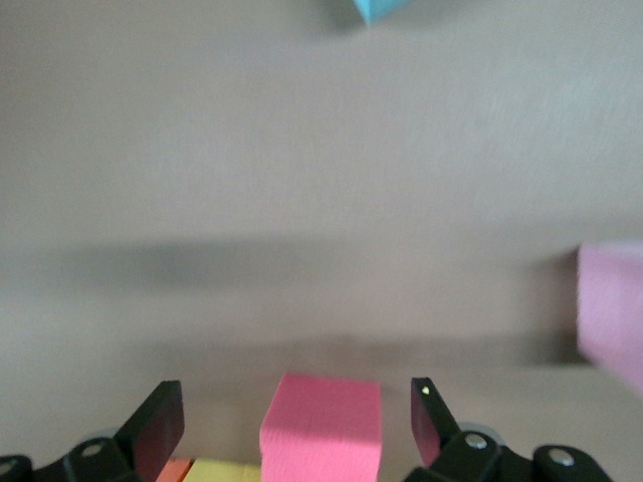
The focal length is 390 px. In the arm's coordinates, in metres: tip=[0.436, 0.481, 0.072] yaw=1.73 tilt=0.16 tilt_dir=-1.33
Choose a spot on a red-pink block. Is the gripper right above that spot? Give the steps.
Red-pink block: pixel (323, 427)
Going straight down, the gripper lands at: (324, 324)
Gap right in the image ≈ 0.006 m
Gap up in the image ≈ -0.037 m
Image right, in the arm's axes = (cos(yaw), sin(yaw)) = (cos(1.73), sin(1.73)) = (-0.159, 0.987)
Image up, in the arm's axes = (-sin(yaw), cos(yaw)) = (-0.987, -0.159)
Move = gap right × image right + gap up × image up = 0.006 × (-0.159, 0.987) + (-0.037) × (-0.987, -0.159) = (0.036, 0.012) m
Goal = tip + move = (0.436, 0.481) + (0.036, 0.012) = (0.472, 0.493) m
Length of the move = √(0.036² + 0.012²) = 0.038 m
Lined up (within 0.02 m)? 0.038 ≥ 0.02, so no
